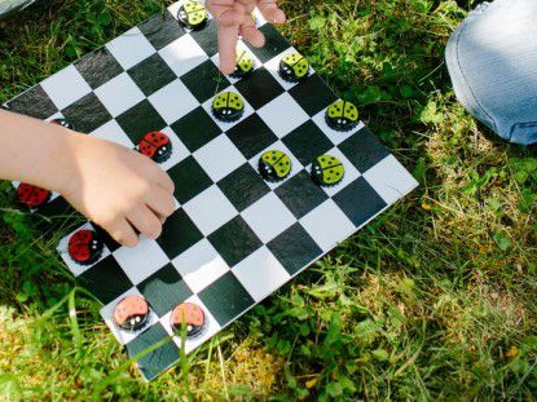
<question>width check, the black and white checkered board vs 70 cm: is it wider</question>
<answer>no</answer>
<question>Find the distance between the denim jeans @ (533, 23) and the camera.</question>
<answer>101 cm</answer>
<question>Kindly provide the distance between the black and white checkered board @ (215, 175) and the denim jeans @ (533, 23).</question>
<answer>33 cm</answer>
